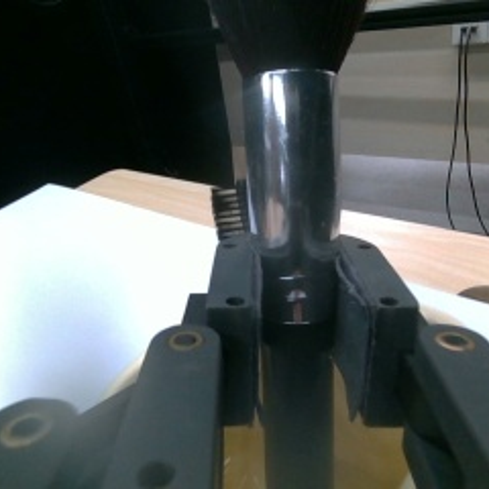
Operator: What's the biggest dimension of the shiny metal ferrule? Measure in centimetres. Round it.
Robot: 5 cm.
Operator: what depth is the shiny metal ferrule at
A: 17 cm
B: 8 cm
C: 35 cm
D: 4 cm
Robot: B: 8 cm
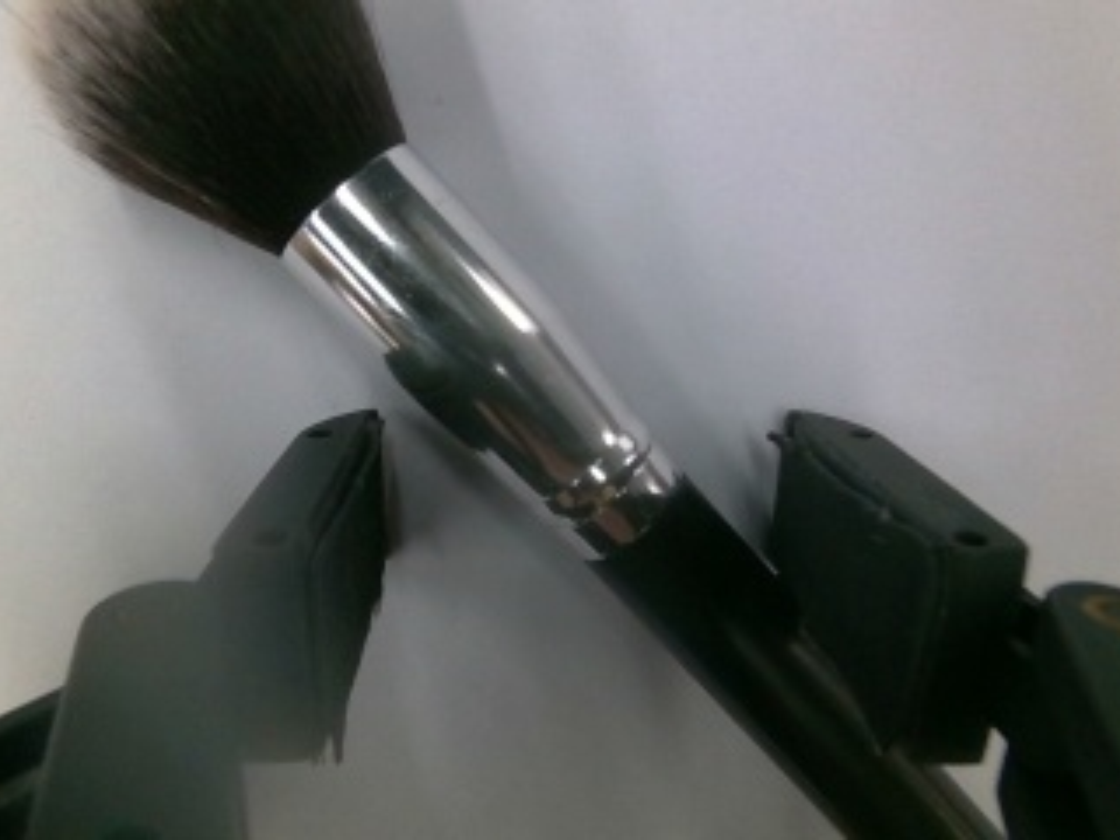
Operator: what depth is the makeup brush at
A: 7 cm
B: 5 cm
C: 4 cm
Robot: A: 7 cm
